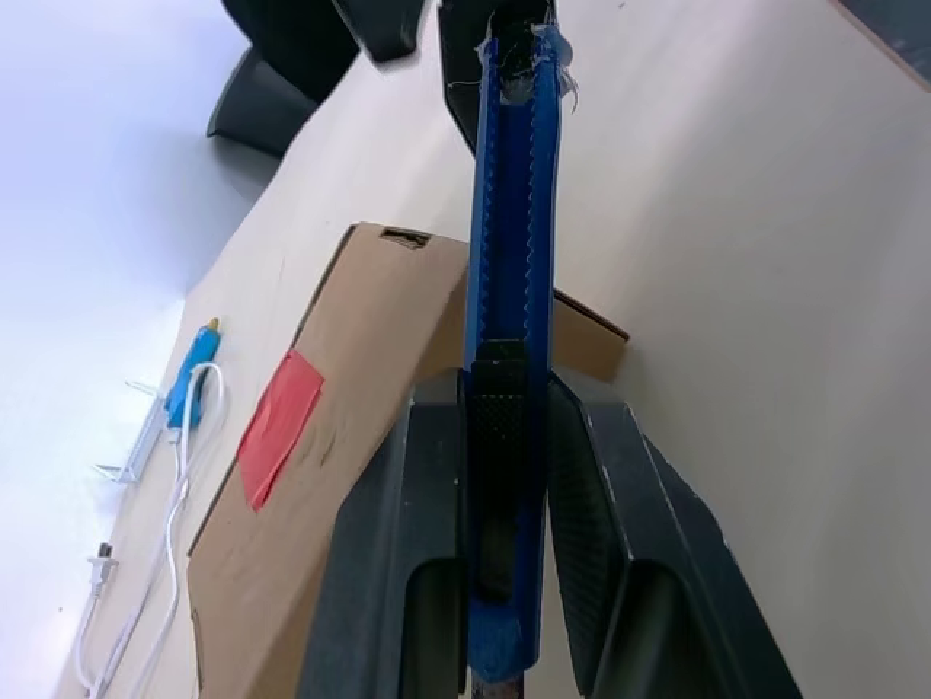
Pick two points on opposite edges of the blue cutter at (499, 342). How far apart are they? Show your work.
True size ≈ 1.4 cm
Edges: (466, 340), (549, 345)
Apparent size = √((549 - 466)² + (345 - 340)²) = 83 px
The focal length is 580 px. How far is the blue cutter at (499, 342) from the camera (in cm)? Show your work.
Depth = focal length × true size / apparent size = 580 × 1.4 / 83 = 9.8 cm
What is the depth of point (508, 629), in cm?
8.4
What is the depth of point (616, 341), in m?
0.182
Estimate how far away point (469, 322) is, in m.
0.096
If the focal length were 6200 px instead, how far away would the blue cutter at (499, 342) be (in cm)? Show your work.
Depth = focal length × true size / apparent size = 6200 × 1.4 / 83 = 104.6 cm
